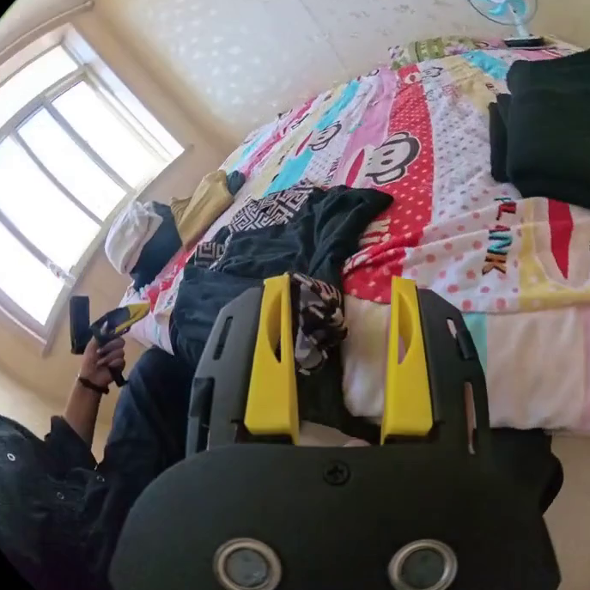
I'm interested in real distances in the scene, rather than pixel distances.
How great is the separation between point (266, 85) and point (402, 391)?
6.410 feet

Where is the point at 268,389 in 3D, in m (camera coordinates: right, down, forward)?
(-0.009, 0.028, 0.070)

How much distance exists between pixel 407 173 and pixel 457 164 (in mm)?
81

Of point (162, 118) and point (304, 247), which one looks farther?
point (162, 118)

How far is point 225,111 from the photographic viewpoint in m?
1.550

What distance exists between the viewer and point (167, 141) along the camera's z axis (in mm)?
1588

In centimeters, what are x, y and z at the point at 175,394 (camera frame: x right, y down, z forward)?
(-29.1, 23.4, 51.9)

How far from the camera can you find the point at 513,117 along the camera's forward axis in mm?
159

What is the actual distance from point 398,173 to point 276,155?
1.947 ft

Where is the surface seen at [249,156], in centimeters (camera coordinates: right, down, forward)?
(-26.5, -72.6, 115.8)

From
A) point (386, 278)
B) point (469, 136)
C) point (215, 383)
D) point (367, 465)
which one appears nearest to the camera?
point (367, 465)

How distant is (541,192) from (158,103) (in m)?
2.344

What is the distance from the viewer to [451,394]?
0.059 metres

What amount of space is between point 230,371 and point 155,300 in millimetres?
679

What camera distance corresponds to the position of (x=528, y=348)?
0.399 feet

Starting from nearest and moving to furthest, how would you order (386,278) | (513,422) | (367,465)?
(367,465) < (513,422) < (386,278)

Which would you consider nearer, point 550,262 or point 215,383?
point 215,383

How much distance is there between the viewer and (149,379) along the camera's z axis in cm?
52.9

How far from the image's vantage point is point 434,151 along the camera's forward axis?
0.314m

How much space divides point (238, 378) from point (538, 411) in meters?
0.215

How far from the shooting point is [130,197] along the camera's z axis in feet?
5.021

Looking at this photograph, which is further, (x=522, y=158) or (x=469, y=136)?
(x=469, y=136)

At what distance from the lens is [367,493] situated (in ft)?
0.130
